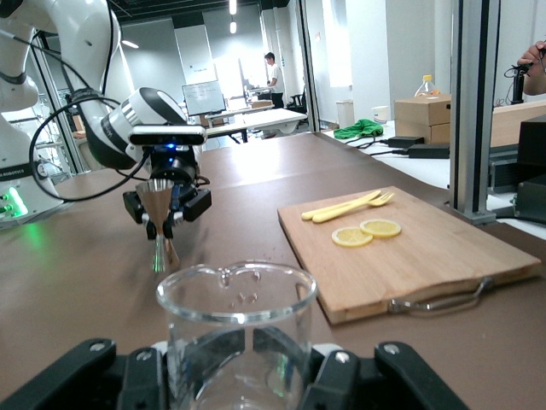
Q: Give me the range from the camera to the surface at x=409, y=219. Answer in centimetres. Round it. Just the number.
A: 50
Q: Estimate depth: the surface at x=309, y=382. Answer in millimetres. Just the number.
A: 125
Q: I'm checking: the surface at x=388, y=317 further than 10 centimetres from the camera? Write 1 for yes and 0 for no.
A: 1
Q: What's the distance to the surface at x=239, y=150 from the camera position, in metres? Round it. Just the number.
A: 1.48
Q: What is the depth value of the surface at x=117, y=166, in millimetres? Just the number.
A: 562
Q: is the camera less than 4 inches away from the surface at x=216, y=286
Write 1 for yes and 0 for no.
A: 0
